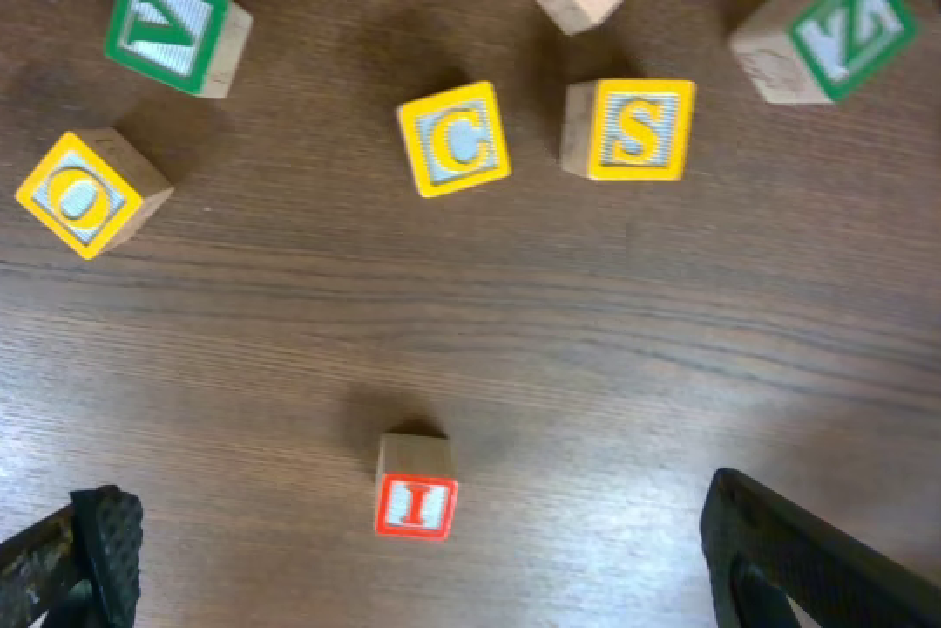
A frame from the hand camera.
(1) To pass between the yellow-faced cube near [94, 191] and the yellow cube near [629, 116] without going around either, which side of the yellow-faced cube near [94, 191] should the fingers skim past, left or right?
(a) right
(b) left
Solution: (a) right
(2) If x-coordinates increased from the right edge toward the left edge, would the yellow cube near [629, 116] have a higher x-coordinate than the yellow-faced cube near [94, 191]?
(a) no
(b) yes
Solution: (a) no
